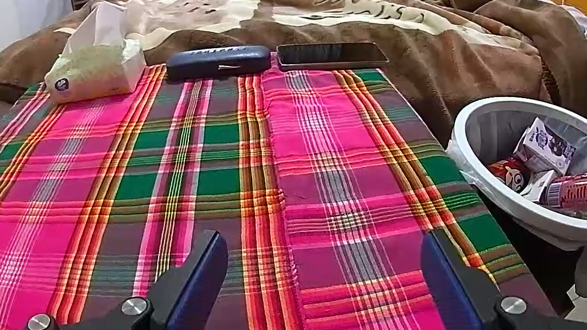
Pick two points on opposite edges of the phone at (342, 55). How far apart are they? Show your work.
True span ≈ 15.8 cm
Endpoints: (278, 57), (384, 54)
Apparent span = √((384 − 278)² + (57 − 54)²) = 106 px
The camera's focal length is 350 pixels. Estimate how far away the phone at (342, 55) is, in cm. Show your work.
Depth = focal length × true span ÷ apparent span = 350 × 15.8 ÷ 106 = 52.2 cm
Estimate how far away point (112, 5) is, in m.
0.376
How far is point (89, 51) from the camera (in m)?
0.396
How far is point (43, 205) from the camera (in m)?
0.240
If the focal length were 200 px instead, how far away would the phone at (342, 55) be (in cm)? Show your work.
Depth = focal length × true span ÷ apparent span = 200 × 15.8 ÷ 106 = 29.8 cm
